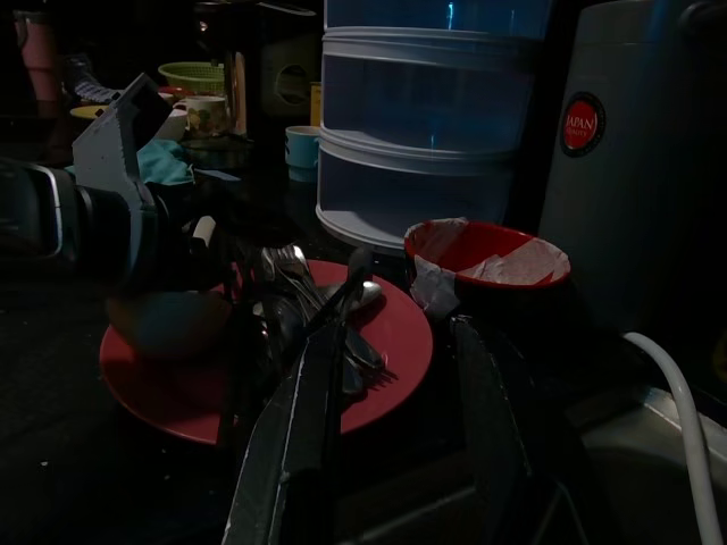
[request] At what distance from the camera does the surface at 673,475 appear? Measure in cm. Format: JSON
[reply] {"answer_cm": 30.2}
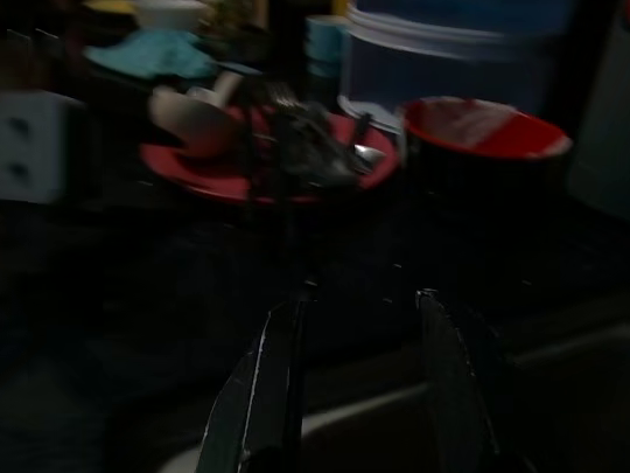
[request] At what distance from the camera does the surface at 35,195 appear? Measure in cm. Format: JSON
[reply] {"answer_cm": 22.2}
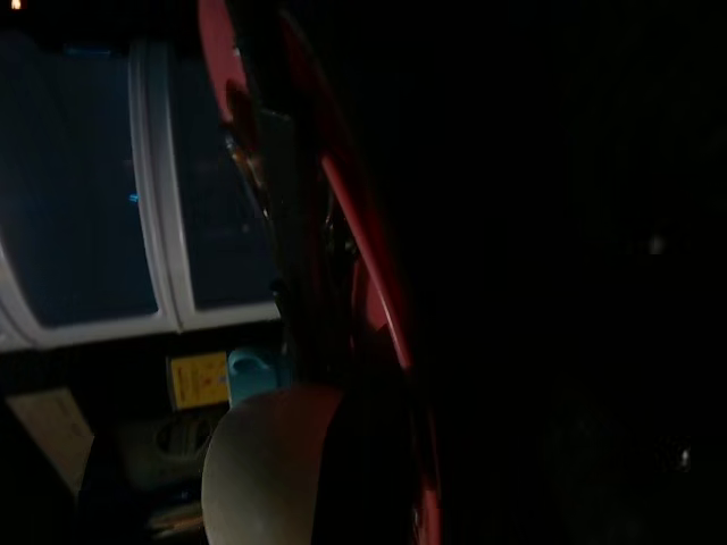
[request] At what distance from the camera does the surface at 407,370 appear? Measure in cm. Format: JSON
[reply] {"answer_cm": 7.7}
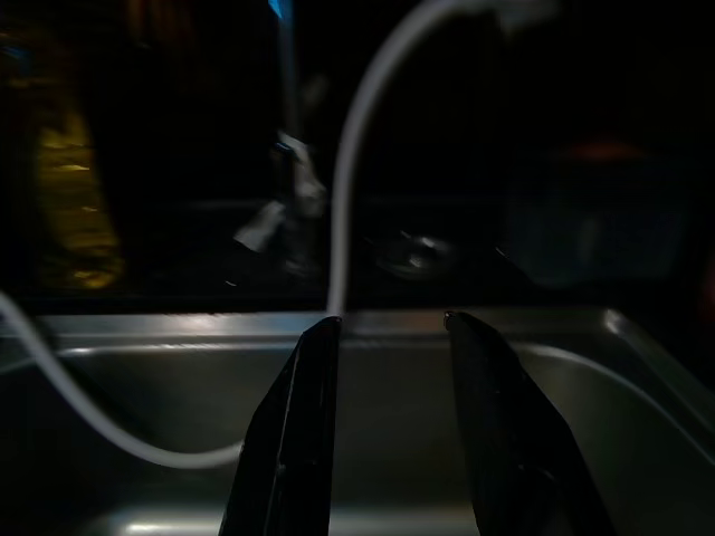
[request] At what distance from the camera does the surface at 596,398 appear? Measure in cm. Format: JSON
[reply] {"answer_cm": 33.3}
